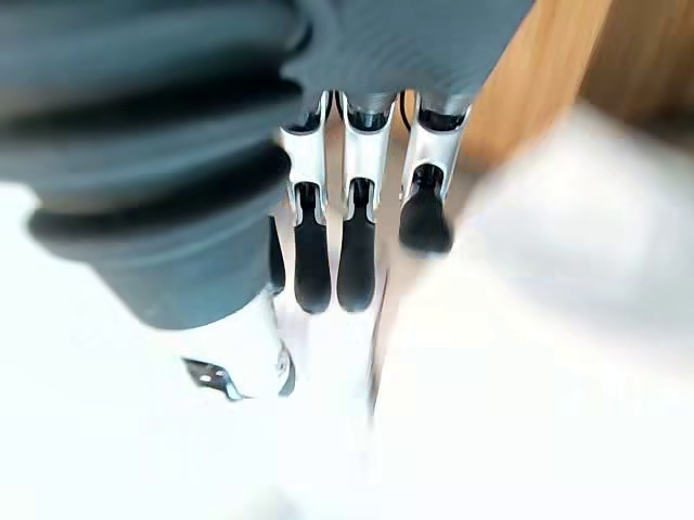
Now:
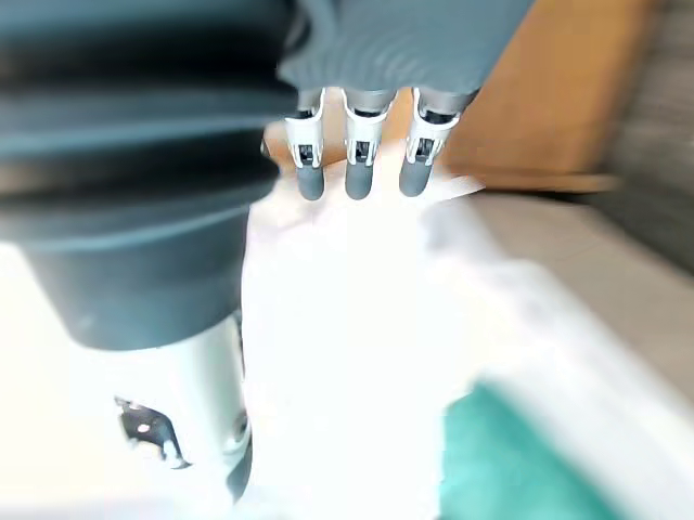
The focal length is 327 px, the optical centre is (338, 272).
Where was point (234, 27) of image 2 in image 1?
on the gripper
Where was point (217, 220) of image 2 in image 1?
on the gripper
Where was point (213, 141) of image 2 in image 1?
on the gripper
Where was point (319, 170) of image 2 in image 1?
moved
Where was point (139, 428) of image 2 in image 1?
on the gripper
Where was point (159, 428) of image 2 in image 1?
on the gripper
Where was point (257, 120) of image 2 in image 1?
on the gripper
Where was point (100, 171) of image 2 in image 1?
on the gripper
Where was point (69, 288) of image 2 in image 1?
on the gripper
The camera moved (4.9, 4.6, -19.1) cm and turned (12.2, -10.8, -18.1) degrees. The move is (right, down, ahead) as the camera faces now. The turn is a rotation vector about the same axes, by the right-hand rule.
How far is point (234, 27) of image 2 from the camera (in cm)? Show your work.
In image 1: it moves with the camera, so can't triangulate
Estimated depth ≈ 4.7 cm
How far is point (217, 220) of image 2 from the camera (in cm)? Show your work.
In image 1: it moves with the camera, so can't triangulate
Estimated depth ≈ 6.4 cm
